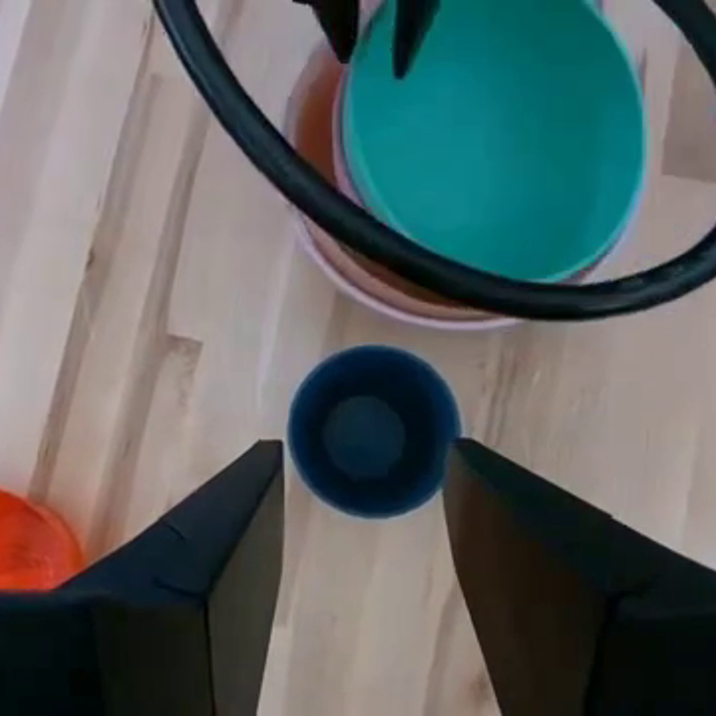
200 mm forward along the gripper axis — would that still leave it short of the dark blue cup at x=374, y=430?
yes

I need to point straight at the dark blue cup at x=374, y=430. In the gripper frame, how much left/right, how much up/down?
The alignment correction needed for the dark blue cup at x=374, y=430 in the gripper's frame is 1.3 in to the right and 4.3 in down.

